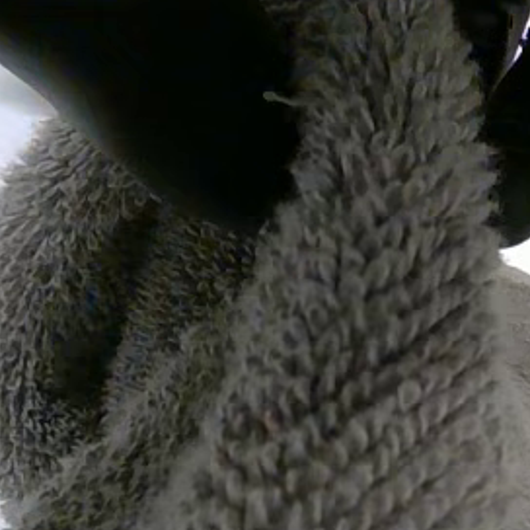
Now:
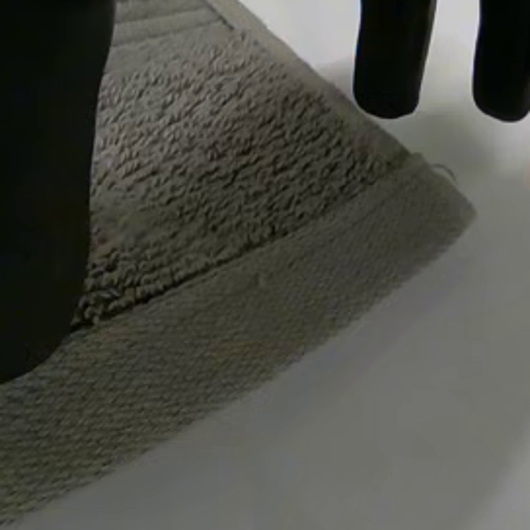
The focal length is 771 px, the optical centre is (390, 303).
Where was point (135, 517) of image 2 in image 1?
out of view
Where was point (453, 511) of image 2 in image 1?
out of view
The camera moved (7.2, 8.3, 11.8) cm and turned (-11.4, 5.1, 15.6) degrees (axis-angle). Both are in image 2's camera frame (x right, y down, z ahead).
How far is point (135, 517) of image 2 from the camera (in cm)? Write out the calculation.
Same point in image 1: out of view, so can't triangulate
Depth by eye ≈ 11.0 cm
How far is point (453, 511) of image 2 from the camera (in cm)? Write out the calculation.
Same point in image 1: out of view, so can't triangulate
Depth by eye ≈ 13.3 cm
